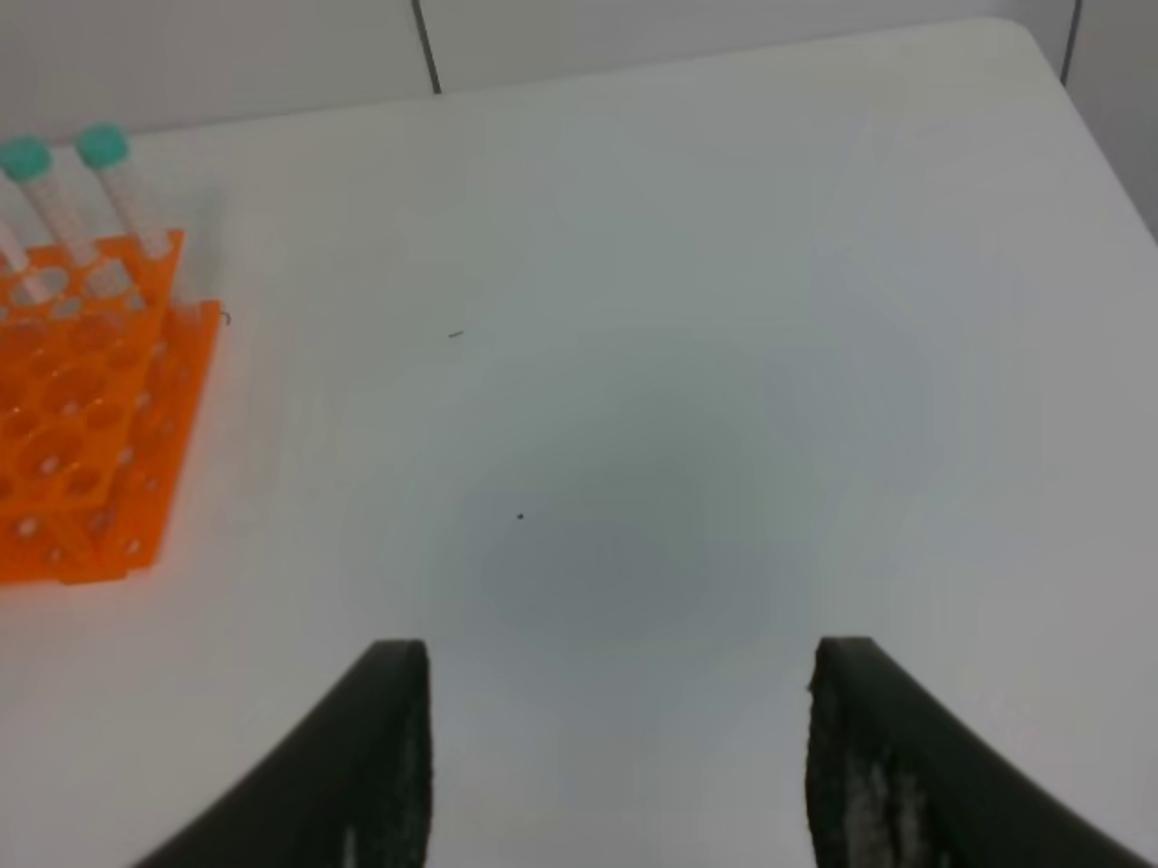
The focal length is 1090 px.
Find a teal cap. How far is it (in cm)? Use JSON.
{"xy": [102, 145], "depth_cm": 48.1}
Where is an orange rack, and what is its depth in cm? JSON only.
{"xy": [102, 375], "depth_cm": 47.7}
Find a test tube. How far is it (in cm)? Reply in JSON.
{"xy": [29, 163], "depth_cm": 48.2}
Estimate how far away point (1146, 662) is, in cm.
38.8
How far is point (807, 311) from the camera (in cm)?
52.0
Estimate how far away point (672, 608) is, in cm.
42.5
